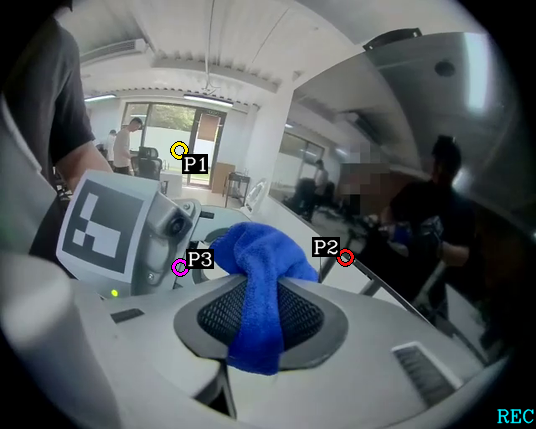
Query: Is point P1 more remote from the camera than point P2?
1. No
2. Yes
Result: 2. Yes
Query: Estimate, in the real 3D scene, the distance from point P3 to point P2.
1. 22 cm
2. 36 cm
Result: 2. 36 cm
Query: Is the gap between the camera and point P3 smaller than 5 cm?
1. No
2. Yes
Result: 1. No
